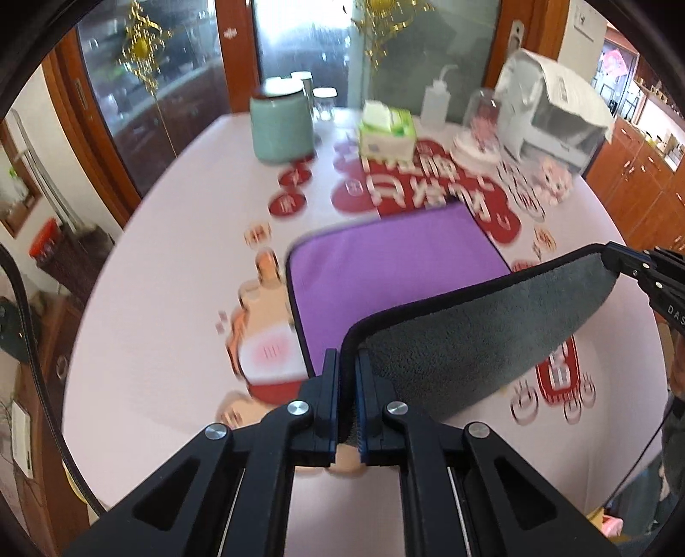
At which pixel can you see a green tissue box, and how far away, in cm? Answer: x=388, y=133, 39.2 centimetres
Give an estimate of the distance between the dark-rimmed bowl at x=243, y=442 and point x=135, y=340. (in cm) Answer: I'd need a view that shows the dark-rimmed bowl, and this one doesn't.
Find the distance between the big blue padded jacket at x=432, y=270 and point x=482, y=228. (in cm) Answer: I can't answer that: there isn't a big blue padded jacket in the photo.
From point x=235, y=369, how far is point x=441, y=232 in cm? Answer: 31.3 centimetres
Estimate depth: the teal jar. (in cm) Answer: 36.0 centimetres
